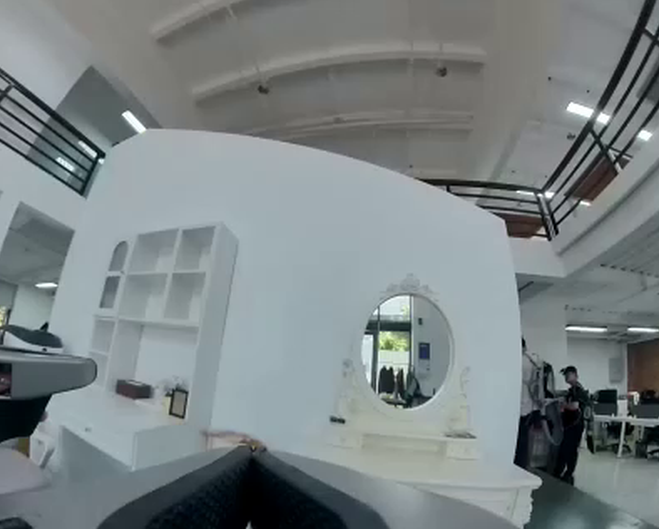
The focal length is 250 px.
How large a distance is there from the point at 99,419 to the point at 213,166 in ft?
6.56

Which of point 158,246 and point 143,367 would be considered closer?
point 143,367

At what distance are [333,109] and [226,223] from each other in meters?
4.35

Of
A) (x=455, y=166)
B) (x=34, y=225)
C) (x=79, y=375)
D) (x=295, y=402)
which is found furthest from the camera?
(x=455, y=166)

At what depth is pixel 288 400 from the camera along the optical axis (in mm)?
1175

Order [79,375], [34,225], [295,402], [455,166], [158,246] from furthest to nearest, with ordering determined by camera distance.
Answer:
[455,166] > [34,225] > [158,246] > [295,402] > [79,375]

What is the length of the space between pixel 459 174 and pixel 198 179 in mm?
5047

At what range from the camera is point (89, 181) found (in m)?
2.36

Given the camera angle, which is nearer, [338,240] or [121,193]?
[338,240]

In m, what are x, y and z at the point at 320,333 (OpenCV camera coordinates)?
(-0.039, 0.361, 1.308)

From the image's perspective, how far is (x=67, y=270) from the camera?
179.7 centimetres

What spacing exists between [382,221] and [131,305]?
65.92 inches

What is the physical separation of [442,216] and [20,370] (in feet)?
5.67

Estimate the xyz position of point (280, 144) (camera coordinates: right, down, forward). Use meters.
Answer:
(-0.344, -0.951, 1.945)

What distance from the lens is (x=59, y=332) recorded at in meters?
1.48

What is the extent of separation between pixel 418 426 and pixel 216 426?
3.520ft

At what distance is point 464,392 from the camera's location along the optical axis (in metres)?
1.10

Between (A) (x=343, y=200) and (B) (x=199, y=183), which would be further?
(B) (x=199, y=183)

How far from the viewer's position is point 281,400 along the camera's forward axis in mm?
1177

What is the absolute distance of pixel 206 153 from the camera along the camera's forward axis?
2056 mm

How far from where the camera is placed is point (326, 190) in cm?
168.9

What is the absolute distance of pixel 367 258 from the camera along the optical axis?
1457mm

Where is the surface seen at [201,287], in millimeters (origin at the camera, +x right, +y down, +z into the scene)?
(-739, 115, 1343)
